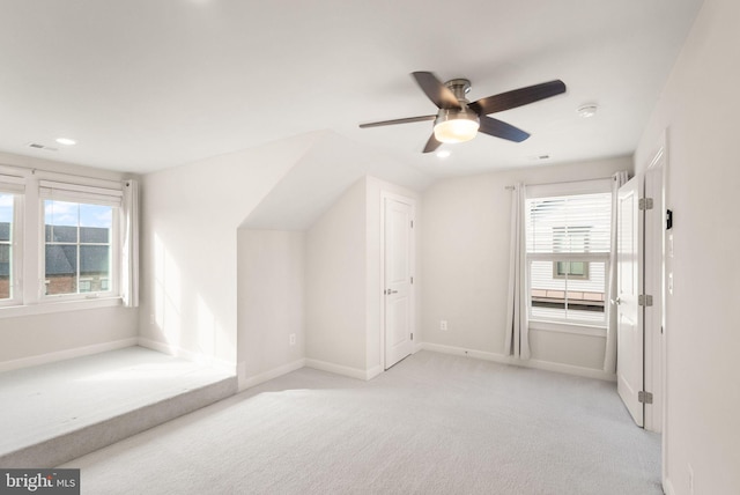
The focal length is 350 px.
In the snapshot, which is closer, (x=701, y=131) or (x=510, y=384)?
(x=701, y=131)

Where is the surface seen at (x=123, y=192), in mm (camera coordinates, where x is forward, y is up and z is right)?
(4637, 720, -3236)

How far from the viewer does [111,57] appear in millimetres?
1896

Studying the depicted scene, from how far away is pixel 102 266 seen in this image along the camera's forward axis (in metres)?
4.57

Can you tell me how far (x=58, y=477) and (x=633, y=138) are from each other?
5098 mm

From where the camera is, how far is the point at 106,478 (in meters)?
2.23

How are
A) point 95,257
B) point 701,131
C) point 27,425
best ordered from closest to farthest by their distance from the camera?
point 701,131, point 27,425, point 95,257

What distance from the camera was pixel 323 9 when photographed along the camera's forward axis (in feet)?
5.02

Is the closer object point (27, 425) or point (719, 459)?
point (719, 459)

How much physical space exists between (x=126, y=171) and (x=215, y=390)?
3.16 metres

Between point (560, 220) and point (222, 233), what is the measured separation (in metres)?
3.90

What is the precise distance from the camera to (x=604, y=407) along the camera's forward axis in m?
3.21

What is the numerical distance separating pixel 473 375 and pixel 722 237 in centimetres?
313

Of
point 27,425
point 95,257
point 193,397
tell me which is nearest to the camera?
point 27,425

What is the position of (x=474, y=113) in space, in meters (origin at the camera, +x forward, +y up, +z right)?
(2.03, 0.77, 0.60)

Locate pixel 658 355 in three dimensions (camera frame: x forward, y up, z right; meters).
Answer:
(2.68, -0.82, 2.18)

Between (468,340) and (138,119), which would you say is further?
(468,340)

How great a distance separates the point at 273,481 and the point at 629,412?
9.87 feet

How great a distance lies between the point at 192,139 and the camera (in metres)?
3.27

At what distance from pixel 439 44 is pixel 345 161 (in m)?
1.88

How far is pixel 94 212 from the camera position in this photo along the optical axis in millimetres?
4480

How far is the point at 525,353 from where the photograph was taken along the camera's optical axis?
4285 mm

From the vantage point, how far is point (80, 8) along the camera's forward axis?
1.52 m
